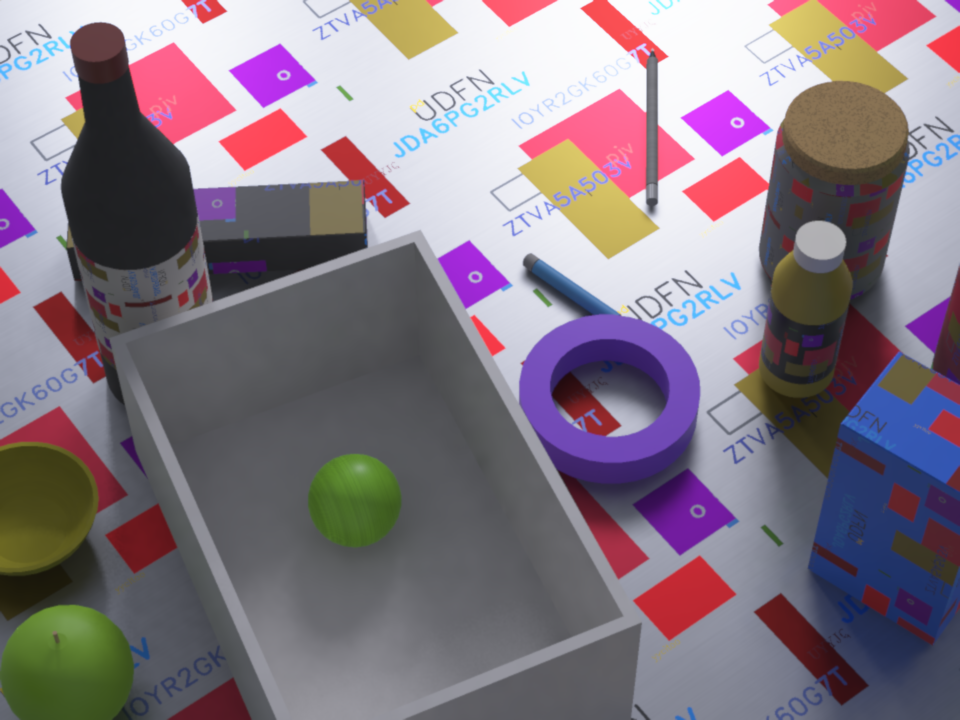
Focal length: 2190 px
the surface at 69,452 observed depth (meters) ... 1.35
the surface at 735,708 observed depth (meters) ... 1.28
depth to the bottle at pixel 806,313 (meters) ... 1.34
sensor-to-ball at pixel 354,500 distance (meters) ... 1.30
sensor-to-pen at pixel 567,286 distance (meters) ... 1.45
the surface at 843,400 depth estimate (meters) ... 1.41
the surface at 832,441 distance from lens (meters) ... 1.39
